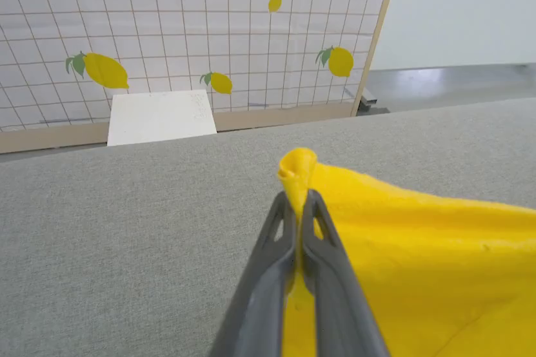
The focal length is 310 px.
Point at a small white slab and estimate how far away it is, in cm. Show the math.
Location: (161, 116)
Edges: (110, 120), (211, 110)
Size in pixels = sqrt((211 - 110)**2 + (120 - 110)**2) = 101 px
Real size ~ 22.1 cm
Depth = focal length * real size / size in pixels = 310 * 22.1 / 101 = 67.8 cm
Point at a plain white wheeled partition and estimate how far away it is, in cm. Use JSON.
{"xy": [487, 9], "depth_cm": 112.9}
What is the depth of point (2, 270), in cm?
21.2
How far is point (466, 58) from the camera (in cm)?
126.2
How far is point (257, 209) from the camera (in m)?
0.267
